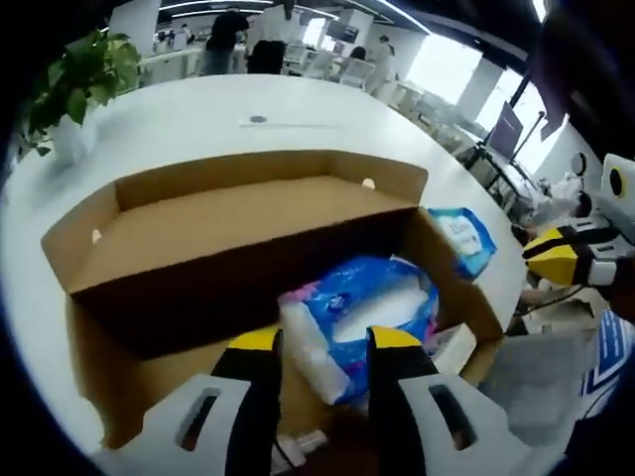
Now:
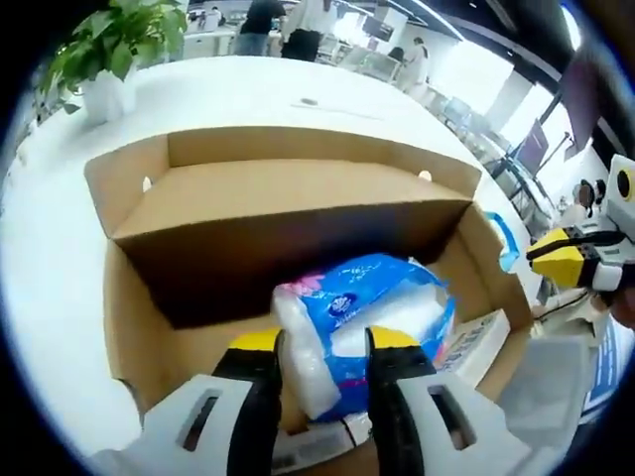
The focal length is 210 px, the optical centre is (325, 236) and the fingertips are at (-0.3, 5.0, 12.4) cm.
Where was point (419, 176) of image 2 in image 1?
[363, 185]
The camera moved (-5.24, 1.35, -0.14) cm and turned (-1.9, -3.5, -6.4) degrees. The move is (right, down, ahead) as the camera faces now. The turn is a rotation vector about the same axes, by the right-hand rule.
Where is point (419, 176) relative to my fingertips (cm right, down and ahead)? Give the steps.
In image 1: (363, 185)
Lens distortion: too large to triangulate
Depth ~ 24.9 cm
Right of the camera ~ 12.3 cm
Down from the camera ~ -8.0 cm
From the fingertips = (right, down, depth) - fingertips = (12.3, -8.0, 24.9) - (-0.3, 5.0, 12.4) = (12.6, -13.0, 12.5) cm
Would closing now pinch that exact spot? no
